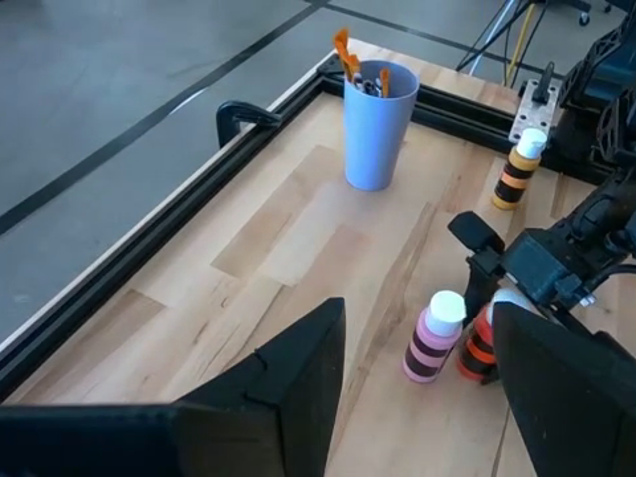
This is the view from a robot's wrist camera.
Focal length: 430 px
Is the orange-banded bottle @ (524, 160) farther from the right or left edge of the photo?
Left.

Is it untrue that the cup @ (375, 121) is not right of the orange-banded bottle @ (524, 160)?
No.

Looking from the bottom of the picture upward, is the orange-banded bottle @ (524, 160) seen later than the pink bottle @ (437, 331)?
Yes.

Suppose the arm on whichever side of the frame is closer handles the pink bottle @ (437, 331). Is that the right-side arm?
Yes.

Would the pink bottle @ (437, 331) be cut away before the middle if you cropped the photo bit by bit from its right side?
Yes.

